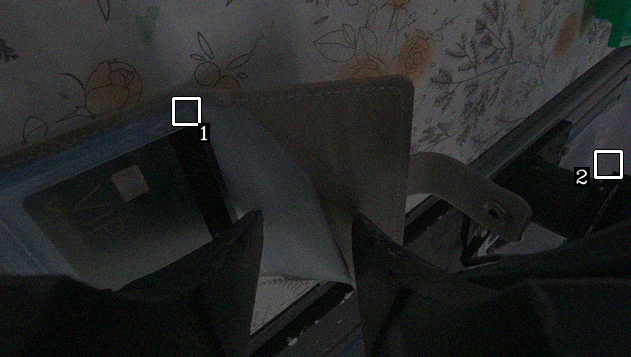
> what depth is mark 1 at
Depth: 12.5cm.
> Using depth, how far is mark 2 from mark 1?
Around 71.8cm.
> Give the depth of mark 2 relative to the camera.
Around 60.0cm.
